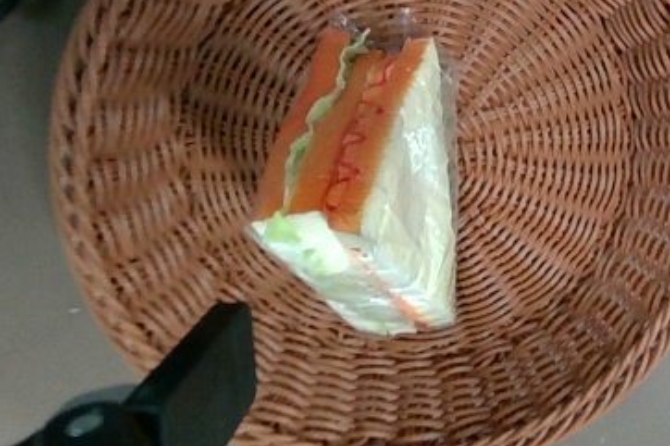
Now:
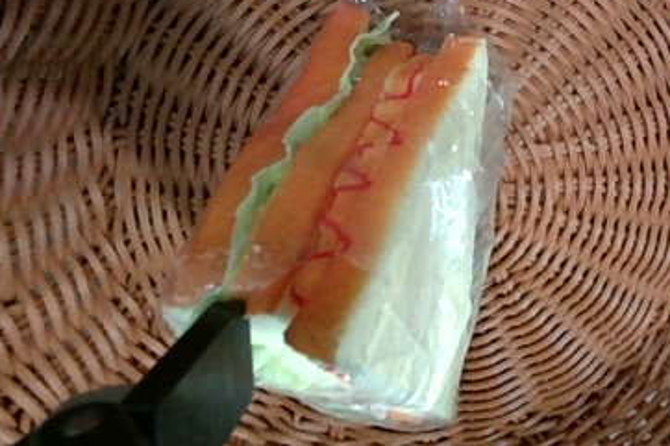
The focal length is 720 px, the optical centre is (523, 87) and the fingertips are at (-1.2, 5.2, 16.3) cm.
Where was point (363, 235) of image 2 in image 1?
[366, 166]
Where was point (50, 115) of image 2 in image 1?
[143, 130]
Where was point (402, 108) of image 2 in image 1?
[380, 91]
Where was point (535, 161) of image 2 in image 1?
[485, 124]
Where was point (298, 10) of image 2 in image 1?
[300, 37]
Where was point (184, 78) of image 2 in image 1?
[228, 96]
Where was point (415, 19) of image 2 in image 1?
[382, 32]
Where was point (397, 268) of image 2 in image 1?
[389, 183]
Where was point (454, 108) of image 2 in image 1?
[415, 85]
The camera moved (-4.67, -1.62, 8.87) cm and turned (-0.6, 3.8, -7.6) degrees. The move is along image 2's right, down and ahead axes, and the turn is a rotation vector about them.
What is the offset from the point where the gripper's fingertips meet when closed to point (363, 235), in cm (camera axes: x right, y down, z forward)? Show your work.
Same point in image 1: (366, 166)
Lens distortion: small
Without the rotation = (366, 166) rotated by (0.6, -3.8, 7.6) degrees = (307, 135)
Disparity in y = 135 - 235 = -100 px
Pixels from centre = 135 - 87 = 48 px
Depth = (focal length * move down - pixels from centre * move ahead) / disparity = (720 * (-1.62) - 48 * 8.87) / (-100) = (-1166.4 - 425.76) / (-100) = -1592.16 / (-100) = 15.9 cm
Right of the camera = (x - centre x) * depth / focal length = (363 - 523) * 15.9 / 720 = -3.5 cm
Down from the camera = (y - centre y) * depth / focal length = (235 - 87) * 15.9 / 720 = 3.3 cm
Offset = (right, down, depth) - fingertips = (-3.5, 3.3, 15.9) - (-1.2, 5.2, 16.3) = (-2.3, -1.9, -0.4) cm
Is that point where the fingertips would close? no
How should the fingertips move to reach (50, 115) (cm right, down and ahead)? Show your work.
Same point in image 1: (143, 130)
Lens distortion: small
Without the rotation = (143, 130) rotated by (0.6, -3.8, 7.6) degrees = (78, 68)
Disparity in y = 68 - 115 = -47 px
Pixels from centre = 68 - 87 = -19 px
Depth = (focal length * move down - pixels from centre * move ahead) / disparity = (720 * (-1.62) - (-19) * 8.87) / (-47) = (-1166.4 - (-168.53)) / (-47) = -997.87 / (-47) = 21.2 cm
Right of the camera = (x - centre x) * depth / focal length = (50 - 523) * 21.2 / 720 = -13.9 cm
Down from the camera = (y - centre y) * depth / focal length = (115 - 87) * 21.2 / 720 = 0.8 cm
Offset = (right, down, depth) - fingertips = (-13.9, 0.8, 21.2) - (-1.2, 5.2, 16.3) = (-12.7, -4.4, 4.9) cm
Is that point where the fingertips would close? no
